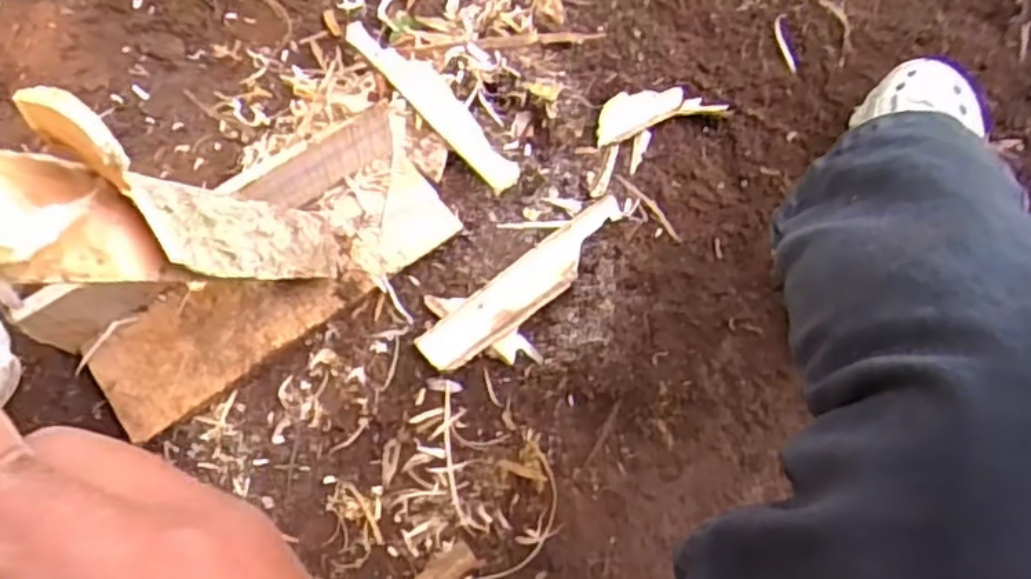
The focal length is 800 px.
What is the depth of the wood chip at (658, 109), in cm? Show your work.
Edges: (596, 140), (727, 105)
Physical size ~ 12.0 cm
Apparent size = sqrt((727 - 596)**2 + (140 - 105)**2) = 136 px
Depth = focal length * physical size / apparent size = 800 * 12.0 / 136 = 70.6 cm
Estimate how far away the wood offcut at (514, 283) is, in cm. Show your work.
Edges: (427, 361), (621, 212)
Physical size ~ 18.8 cm
Apparent size = sqrt((621 - 427)**2 + (361 - 212)**2) = 245 px
Depth = focal length * physical size / apparent size = 800 * 18.8 / 245 = 61.4 cm
